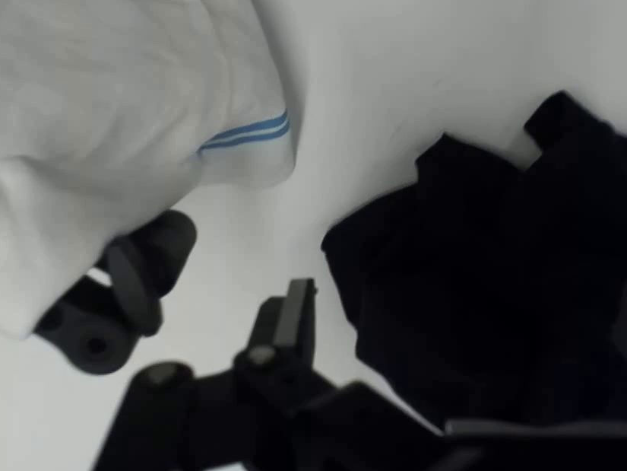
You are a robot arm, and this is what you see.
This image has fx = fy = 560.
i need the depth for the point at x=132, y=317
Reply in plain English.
It's 21.6 cm away.
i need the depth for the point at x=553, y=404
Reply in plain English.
It's 33.7 cm away.
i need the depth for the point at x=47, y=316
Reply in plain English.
It's 21.3 cm away.
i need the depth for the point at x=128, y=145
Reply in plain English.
It's 24.6 cm away.
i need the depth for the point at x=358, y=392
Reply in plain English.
It's 9.8 cm away.
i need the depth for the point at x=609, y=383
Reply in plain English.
It's 33.5 cm away.
